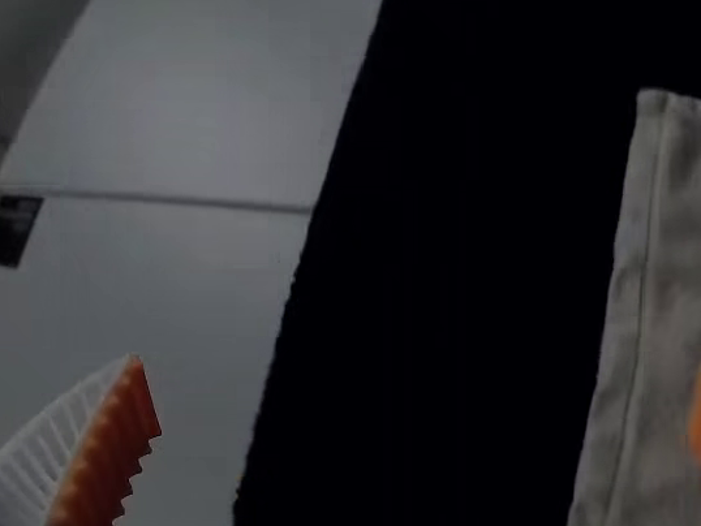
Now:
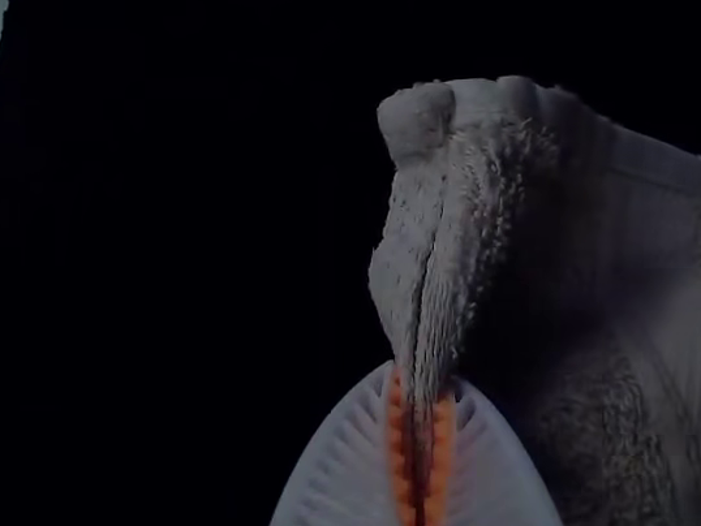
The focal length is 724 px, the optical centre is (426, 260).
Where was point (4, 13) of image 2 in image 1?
out of view
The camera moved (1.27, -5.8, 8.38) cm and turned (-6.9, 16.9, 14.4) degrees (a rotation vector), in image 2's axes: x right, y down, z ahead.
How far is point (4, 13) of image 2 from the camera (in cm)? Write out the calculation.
Same point in image 1: out of view, so can't triangulate
Depth ≈ 23.8 cm
